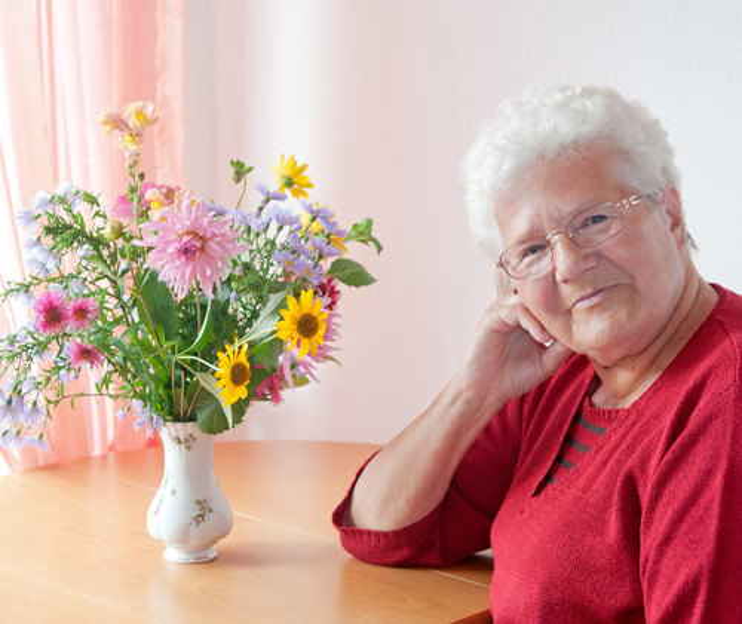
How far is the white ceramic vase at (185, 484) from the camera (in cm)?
143.9
